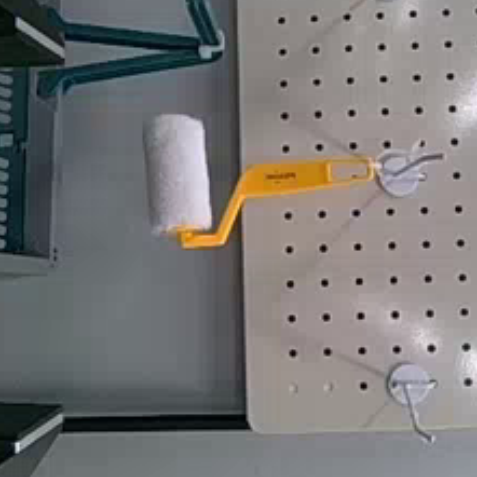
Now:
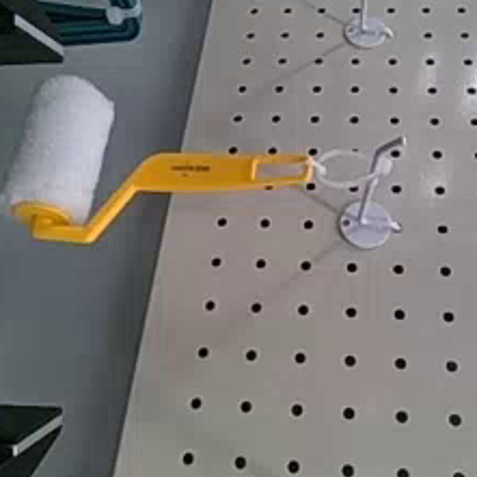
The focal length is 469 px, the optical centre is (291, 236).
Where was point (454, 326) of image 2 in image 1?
[464, 250]
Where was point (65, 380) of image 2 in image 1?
[186, 307]
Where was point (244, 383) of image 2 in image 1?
[323, 301]
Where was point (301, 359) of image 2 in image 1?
[359, 282]
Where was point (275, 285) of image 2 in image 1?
[335, 230]
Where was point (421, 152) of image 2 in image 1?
[440, 107]
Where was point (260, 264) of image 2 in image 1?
[321, 214]
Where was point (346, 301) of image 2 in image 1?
[388, 237]
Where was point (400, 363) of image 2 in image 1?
[428, 278]
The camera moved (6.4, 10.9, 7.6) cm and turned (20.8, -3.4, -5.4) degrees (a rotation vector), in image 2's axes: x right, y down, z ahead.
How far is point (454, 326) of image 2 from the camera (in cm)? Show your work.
Match in image 1: (464, 250)
Lens distortion: small
Corrected for the turn = (464, 250) rotated by (-20.8, 3.4, 5.4) degrees = (503, 453)
Shift in y = 453 - 326 = 127 px
Pixels from centre = 453 - 236 = 217 px
Depth = (focal length * move down - pixels from centre * move ahead) / shift = (469 * 10.9 - 217 * 7.6) / 127 = (5112.1 - 1649.2) / 127 = 3462.9 / 127 = 27.3 cm
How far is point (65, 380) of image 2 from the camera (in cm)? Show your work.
Match in image 1: (186, 307)
Lens distortion: small
Corrected for the turn = (186, 307) rotated by (-20.8, 3.4, 5.4) degrees = (188, 487)
Shift in x = 188 - 65 = 123 px
Pixels from centre = 188 - 291 = -103 px
Depth = (focal length * move right - pixels from centre * move ahead) / shift = (469 * 6.4 - (-103) * 7.6) / 123 = (3001.6 - (-782.8)) / 123 = 3784.4 / 123 = 30.8 cm
